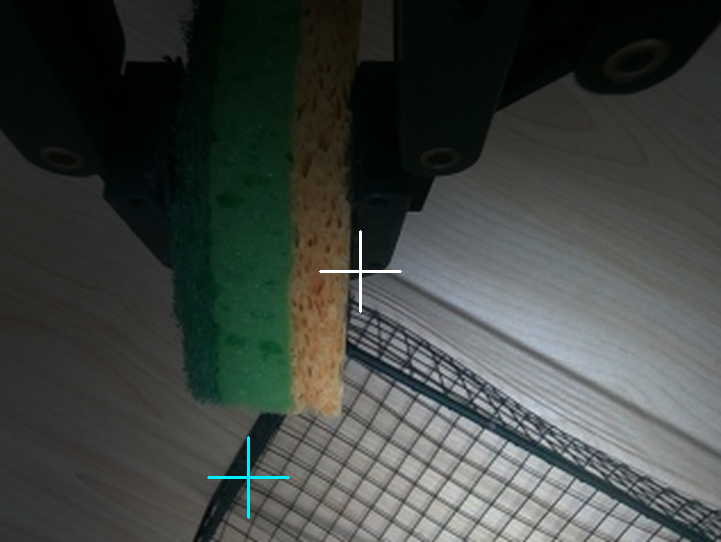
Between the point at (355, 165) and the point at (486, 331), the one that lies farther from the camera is the point at (486, 331).
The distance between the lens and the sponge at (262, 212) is 0.072 m.
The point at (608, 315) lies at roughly 0.238 m from the camera.
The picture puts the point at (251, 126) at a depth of 0.071 m.
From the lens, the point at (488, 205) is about 0.227 m away.
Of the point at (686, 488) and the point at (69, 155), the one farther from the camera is the point at (686, 488).
